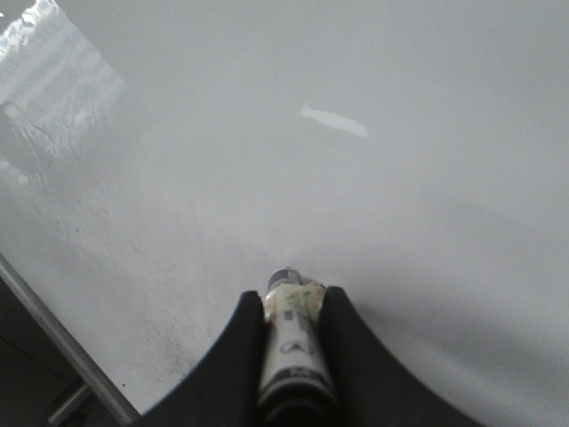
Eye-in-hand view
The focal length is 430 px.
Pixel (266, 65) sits 0.208 m from the camera.
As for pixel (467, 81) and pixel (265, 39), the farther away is pixel (265, 39).
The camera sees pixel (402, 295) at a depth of 0.177 m.
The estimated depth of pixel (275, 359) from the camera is 0.088 m.
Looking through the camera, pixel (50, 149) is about 0.359 m away.
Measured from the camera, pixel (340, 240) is 0.192 m away.
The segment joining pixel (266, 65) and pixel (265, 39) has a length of 0.012 m.
